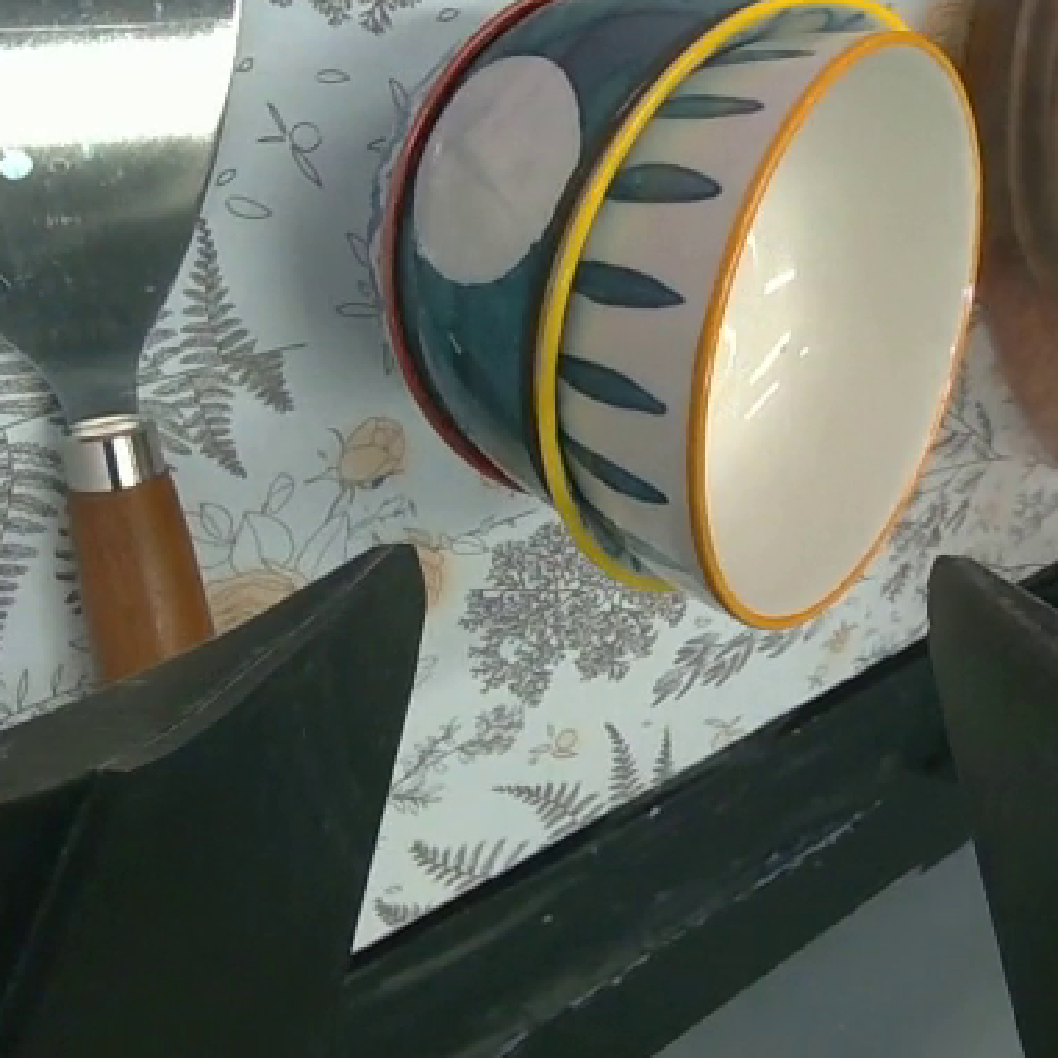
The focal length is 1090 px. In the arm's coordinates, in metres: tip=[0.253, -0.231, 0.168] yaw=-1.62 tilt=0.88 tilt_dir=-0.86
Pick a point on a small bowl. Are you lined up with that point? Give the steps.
Small bowl: pixel (762, 295)
Spot straight below the gripper: (262, 372)
Offset right in the picture: about 0.079 m
Offset up in the picture: about 0.021 m
Picture right, in the arm's axes = (cos(yaw), sin(yaw)) = (cos(-1.62), sin(-1.62)) = (-0.049, -0.999)
Picture up, in the arm's axes = (-sin(yaw), cos(yaw)) = (0.999, -0.049)
Move = offset right * picture right + offset up * picture up = 0.079 * (-0.049, -0.999) + 0.021 * (0.999, -0.049) = (0.017, -0.080) m
Goal = tip + move = (0.253, -0.231) + (0.017, -0.080) = (0.270, -0.311) m
Distance to move = sqrt(0.017^2 + (-0.080)^2) = 0.082 m
Lined up (within 0.02 m)? 0.082 >= 0.02, so no
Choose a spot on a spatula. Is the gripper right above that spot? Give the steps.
Spatula: pixel (20, 68)
Spot straight below the gripper: (262, 372)
Offset right in the picture: about -0.041 m
Offset up in the picture: about 0.068 m
Picture right, in the arm's axes = (cos(yaw), sin(yaw)) = (cos(-1.62), sin(-1.62)) = (-0.049, -0.999)
Picture up, in the arm's axes = (-sin(yaw), cos(yaw)) = (0.999, -0.049)
Move = offset right * picture right + offset up * picture up = -0.041 * (-0.049, -0.999) + 0.068 * (0.999, -0.049) = (0.070, 0.038) m
Goal = tip + move = (0.253, -0.231) + (0.070, 0.038) = (0.323, -0.193) m
Distance to move = sqrt(0.070^2 + 0.038^2) = 0.080 m
Lined up (within 0.02 m)? 0.080 >= 0.02, so no
